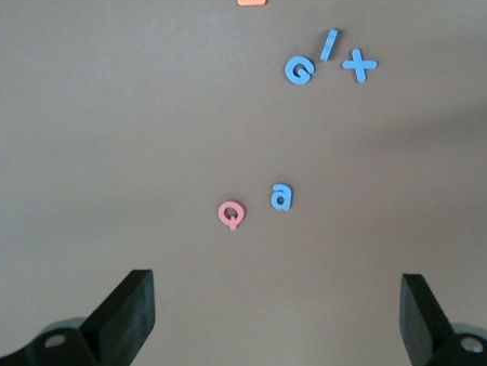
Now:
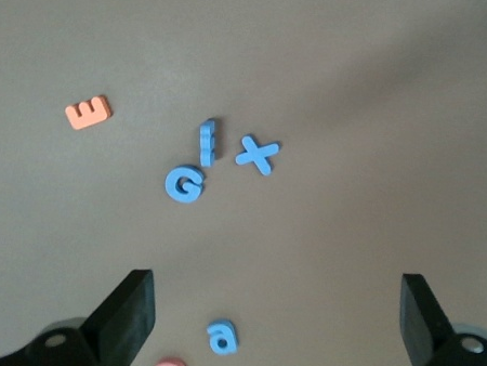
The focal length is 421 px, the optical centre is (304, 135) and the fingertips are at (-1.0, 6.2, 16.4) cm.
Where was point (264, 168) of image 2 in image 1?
[361, 76]
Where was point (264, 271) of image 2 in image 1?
[331, 155]
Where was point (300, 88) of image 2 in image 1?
[407, 27]
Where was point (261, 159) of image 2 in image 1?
[361, 69]
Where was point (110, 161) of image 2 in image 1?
[253, 36]
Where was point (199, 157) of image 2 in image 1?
[316, 54]
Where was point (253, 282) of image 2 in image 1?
[320, 161]
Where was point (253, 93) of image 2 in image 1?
[372, 20]
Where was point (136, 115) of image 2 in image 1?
[284, 9]
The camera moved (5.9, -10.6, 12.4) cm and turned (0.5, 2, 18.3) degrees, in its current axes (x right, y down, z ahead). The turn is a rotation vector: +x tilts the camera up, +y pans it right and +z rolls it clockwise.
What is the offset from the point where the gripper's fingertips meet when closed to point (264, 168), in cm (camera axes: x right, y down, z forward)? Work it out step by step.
In image 1: (361, 76)
Lens distortion: small
Corrected for the turn = (361, 76) rotated by (-0.5, -2, -18.3) degrees = (326, 67)
Parallax in y = 67 - 168 = -101 px
Pixels from centre = 67 - 135 = -68 px
Depth = (focal length * move down - pixels from centre * move ahead) / parallax = (421 * (-10.6) - (-68) * 12.4) / (-101) = (-4462.6 - (-843.2)) / (-101) = -3619.4 / (-101) = 35.8 cm
Right of the camera = (x - centre x) * depth / focal length = (264 - 304) * 35.8 / 421 = -3.4 cm
Down from the camera = (y - centre y) * depth / focal length = (168 - 135) * 35.8 / 421 = 2.8 cm
From the fingertips = (right, down, depth) - fingertips = (-3.4, 2.8, 35.8) - (-1.0, 6.2, 16.4) = (-2.4, -3.4, 19.4) cm
Is that point where the fingertips would close? no
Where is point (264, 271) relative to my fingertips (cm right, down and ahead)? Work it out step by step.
In image 1: (331, 155)
Lens distortion: small
Corrected for the turn = (331, 155) rotated by (-0.5, -2, -18.3) degrees = (322, 151)
Parallax in y = 151 - 271 = -120 px
Pixels from centre = 151 - 135 = 16 px
Depth = (focal length * move down - pixels from centre * move ahead) / parallax = (421 * (-10.6) - 16 * 12.4) / (-120) = (-4462.6 - 198.4) / (-120) = -4661 / (-120) = 38.8 cm
Right of the camera = (x - centre x) * depth / focal length = (264 - 304) * 38.8 / 421 = -3.7 cm
Down from the camera = (y - centre y) * depth / focal length = (271 - 135) * 38.8 / 421 = 12.5 cm
From the fingertips = (right, down, depth) - fingertips = (-3.7, 12.5, 38.8) - (-1.0, 6.2, 16.4) = (-2.7, 6.3, 22.4) cm
Is that point where the fingertips would close? no
